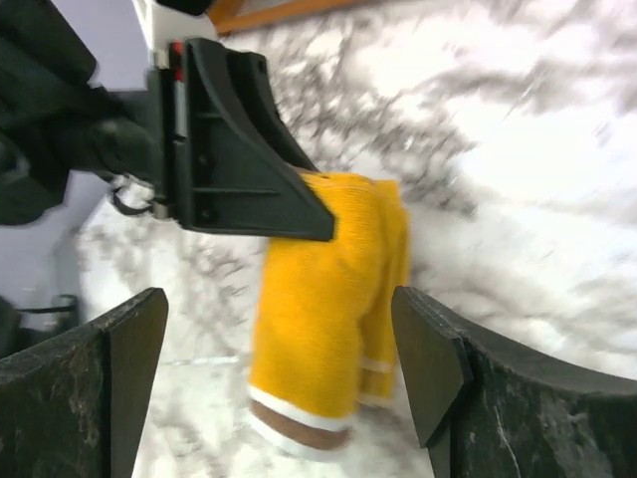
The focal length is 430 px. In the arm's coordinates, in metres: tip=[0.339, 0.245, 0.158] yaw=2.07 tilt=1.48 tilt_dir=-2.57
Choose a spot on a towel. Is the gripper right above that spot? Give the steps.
Towel: pixel (323, 344)
Where the gripper would land: (448, 381)
Error right in the image ≈ -0.026 m
Error up in the image ≈ 0.005 m
Image right, in the arm's axes = (cos(yaw), sin(yaw)) = (cos(2.07), sin(2.07)) = (-0.479, 0.878)
Image up, in the arm's axes = (-sin(yaw), cos(yaw)) = (-0.878, -0.479)
Move = error right · image right + error up · image up = -0.026 · (-0.479, 0.878) + 0.005 · (-0.878, -0.479) = (0.008, -0.025) m
Target = tip + move = (0.339, 0.245) + (0.008, -0.025) = (0.347, 0.220) m
Length of the move = √(0.008² + (-0.025)²) = 0.026 m
Lined up (within 0.02 m)? 0.026 ≥ 0.02, so no
